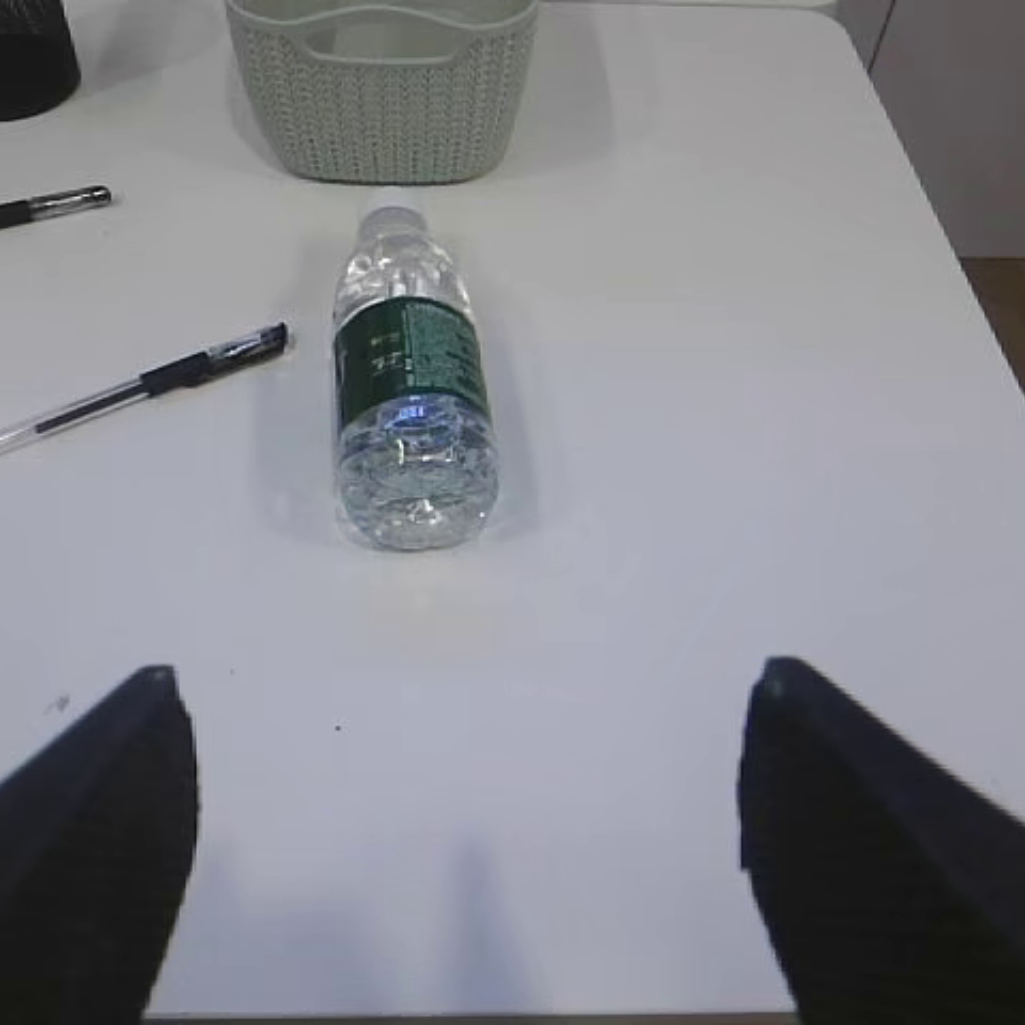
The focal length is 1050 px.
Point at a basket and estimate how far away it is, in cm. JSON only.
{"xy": [376, 95], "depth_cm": 49.6}
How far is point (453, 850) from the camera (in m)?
0.33
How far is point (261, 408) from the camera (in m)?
0.45
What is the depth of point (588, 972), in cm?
30.8
